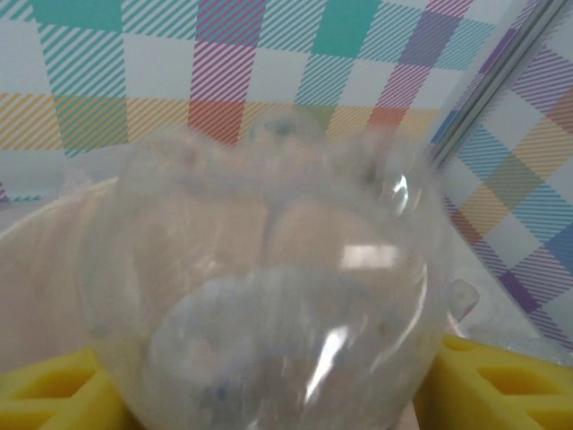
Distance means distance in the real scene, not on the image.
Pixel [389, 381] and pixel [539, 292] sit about 80.6 centimetres from each other.
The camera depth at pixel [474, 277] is 67.4 centimetres.
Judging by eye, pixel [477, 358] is 7.2 centimetres from the camera.
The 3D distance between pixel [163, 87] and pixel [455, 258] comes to 61.0 centimetres.
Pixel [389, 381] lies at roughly 6.4 centimetres from the camera.
